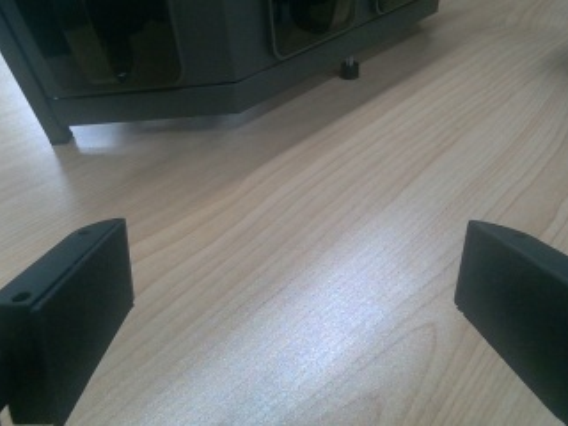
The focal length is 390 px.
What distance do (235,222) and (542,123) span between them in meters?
0.200

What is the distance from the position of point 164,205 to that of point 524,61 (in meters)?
0.300

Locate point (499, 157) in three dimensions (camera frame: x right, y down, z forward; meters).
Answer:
(0.120, -0.031, 0.221)

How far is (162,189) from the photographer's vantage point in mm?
210

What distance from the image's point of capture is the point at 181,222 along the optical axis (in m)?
0.190

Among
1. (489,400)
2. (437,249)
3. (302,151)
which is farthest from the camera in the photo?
(302,151)

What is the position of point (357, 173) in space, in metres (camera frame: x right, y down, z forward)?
(0.040, -0.022, 0.215)

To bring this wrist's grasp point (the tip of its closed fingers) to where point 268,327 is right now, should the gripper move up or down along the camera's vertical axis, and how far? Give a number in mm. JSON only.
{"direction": "down", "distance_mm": 36}

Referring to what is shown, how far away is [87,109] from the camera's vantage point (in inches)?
9.04

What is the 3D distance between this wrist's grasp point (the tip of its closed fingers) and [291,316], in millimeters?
48

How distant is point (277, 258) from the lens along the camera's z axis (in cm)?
17.1

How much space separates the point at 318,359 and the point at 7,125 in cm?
28.1

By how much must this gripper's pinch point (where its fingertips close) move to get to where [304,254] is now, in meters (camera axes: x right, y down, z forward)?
(0.006, 0.011, 0.058)

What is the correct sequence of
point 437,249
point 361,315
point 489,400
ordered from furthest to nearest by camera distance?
point 437,249
point 361,315
point 489,400

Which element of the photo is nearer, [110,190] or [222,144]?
[110,190]

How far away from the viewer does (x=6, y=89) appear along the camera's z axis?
0.318 meters

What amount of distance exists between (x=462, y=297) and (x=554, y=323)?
0.026 meters

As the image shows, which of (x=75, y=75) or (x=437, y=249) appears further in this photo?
(x=75, y=75)

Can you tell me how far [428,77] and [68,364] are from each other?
1.002ft

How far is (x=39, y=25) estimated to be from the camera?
0.636 feet

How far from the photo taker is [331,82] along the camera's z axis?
30.1 cm

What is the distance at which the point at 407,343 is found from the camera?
14.0 cm

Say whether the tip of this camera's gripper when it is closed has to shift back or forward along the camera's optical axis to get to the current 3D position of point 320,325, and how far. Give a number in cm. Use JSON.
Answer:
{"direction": "forward", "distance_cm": 3.2}

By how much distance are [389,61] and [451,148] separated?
0.433ft

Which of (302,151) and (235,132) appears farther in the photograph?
(235,132)

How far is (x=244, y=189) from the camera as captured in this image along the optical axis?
208 mm

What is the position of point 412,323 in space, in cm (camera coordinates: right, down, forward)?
(4.8, 4.1, 14.6)
